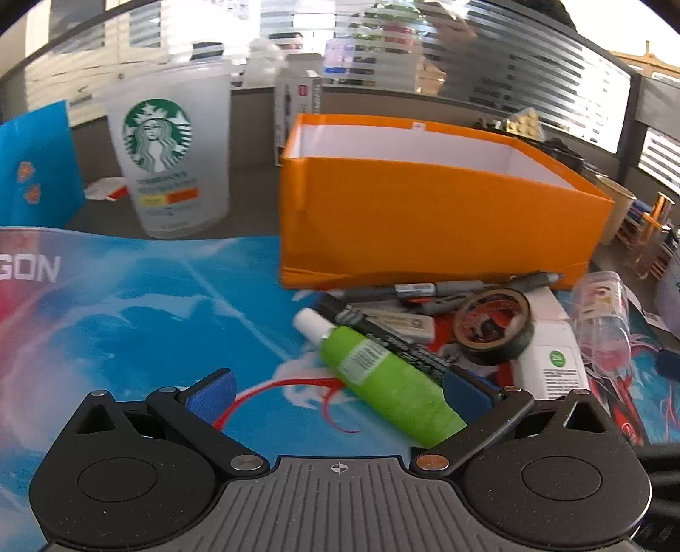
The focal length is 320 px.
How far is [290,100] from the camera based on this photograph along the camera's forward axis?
0.39 m

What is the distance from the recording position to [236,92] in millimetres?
410

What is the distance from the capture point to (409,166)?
0.18m

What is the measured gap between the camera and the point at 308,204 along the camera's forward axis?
196mm

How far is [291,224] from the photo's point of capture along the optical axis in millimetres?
204

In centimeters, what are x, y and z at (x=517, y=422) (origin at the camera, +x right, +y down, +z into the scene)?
(4.9, 3.6, 7.3)

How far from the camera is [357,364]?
167 mm

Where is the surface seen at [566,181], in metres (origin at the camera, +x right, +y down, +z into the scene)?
(0.242, -0.121, 0.263)

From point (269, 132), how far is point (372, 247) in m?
0.36

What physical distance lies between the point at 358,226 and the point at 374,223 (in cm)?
1.0

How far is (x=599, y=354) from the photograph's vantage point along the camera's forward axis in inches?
6.97

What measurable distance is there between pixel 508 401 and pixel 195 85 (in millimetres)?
304

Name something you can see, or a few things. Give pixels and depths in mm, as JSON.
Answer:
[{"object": "black marker", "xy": [382, 335], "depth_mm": 183}, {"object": "tape roll", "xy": [493, 326], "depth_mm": 206}, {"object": "green tube", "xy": [382, 378], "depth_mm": 160}, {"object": "desk mat", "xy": [127, 317], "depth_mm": 207}]

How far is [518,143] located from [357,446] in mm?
401

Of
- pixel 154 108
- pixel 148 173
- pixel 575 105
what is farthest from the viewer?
pixel 575 105

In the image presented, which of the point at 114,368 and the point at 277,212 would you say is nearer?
the point at 114,368

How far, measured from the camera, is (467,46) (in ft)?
1.19
